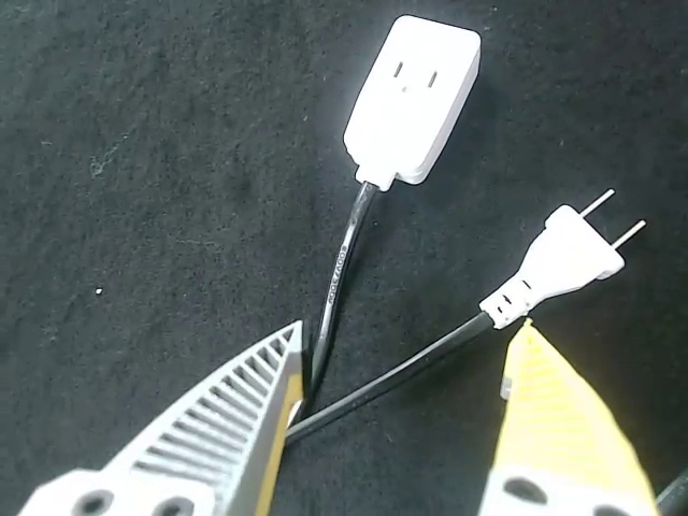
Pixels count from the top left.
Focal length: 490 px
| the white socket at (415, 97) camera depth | 15 cm |
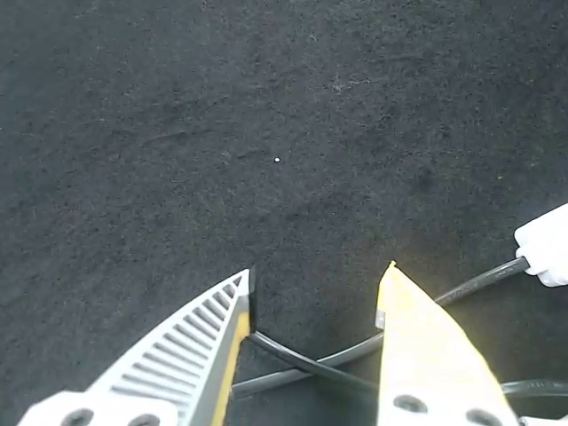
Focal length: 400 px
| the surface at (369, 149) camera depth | 19 cm |
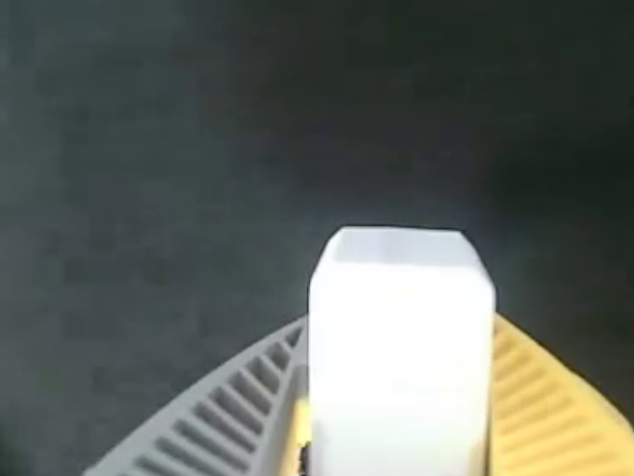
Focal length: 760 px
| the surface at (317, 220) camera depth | 15 cm |
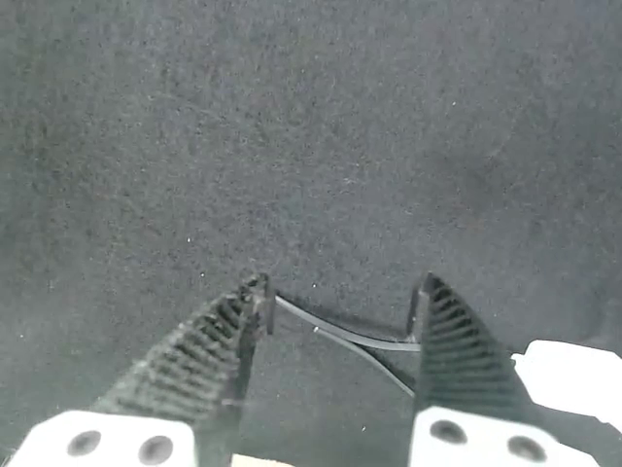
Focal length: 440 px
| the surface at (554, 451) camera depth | 7 cm |
